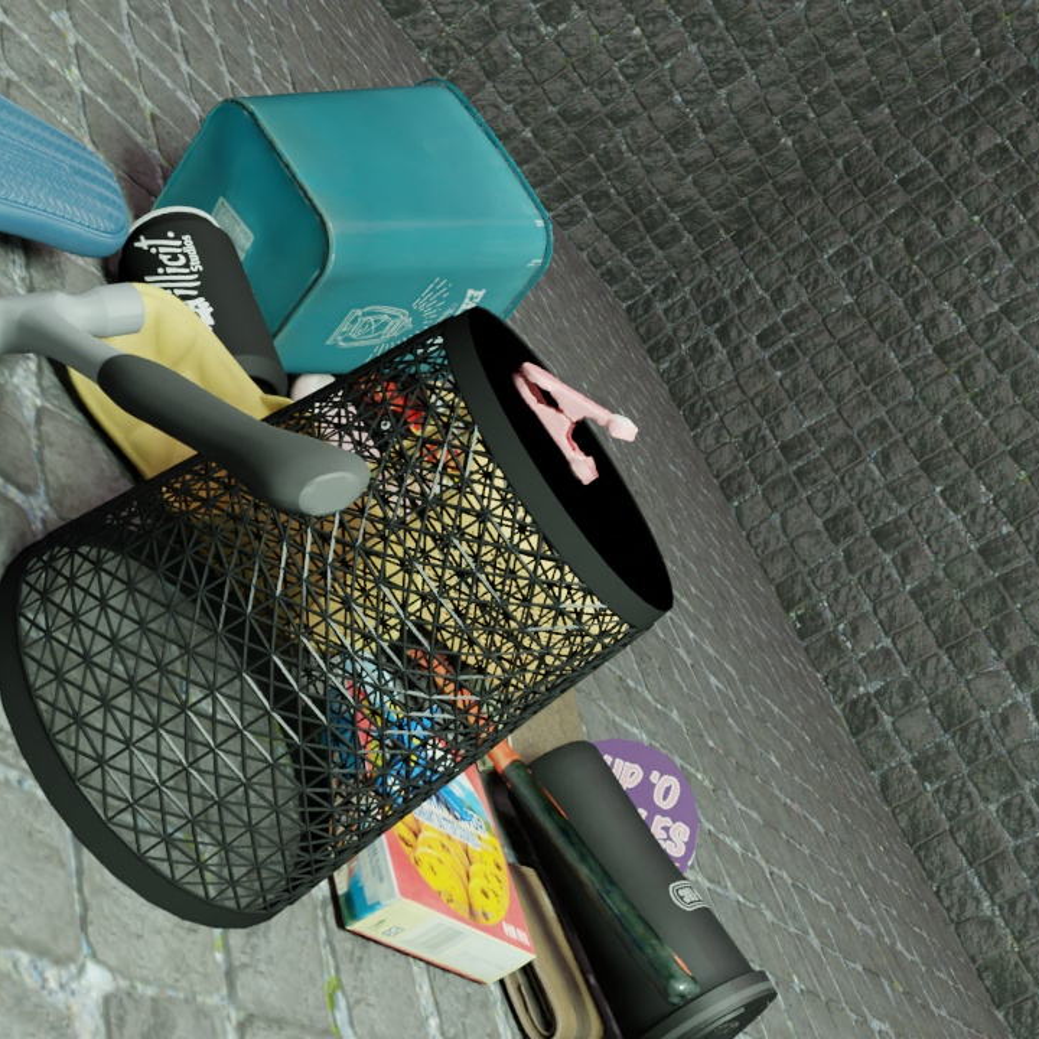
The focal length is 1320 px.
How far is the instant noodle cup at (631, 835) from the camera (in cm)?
100.8
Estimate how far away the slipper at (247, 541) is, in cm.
75.6
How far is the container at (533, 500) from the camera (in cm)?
92.1
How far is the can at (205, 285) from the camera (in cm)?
86.1
